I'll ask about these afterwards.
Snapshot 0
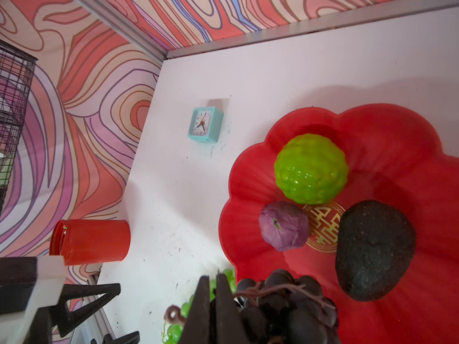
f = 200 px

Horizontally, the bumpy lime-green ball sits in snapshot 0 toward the right.
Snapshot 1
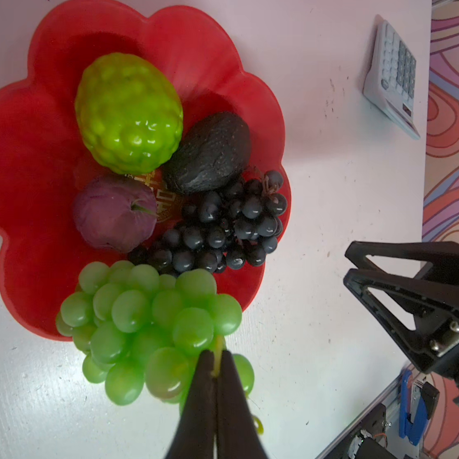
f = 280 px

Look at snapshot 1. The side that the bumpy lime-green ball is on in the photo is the left.
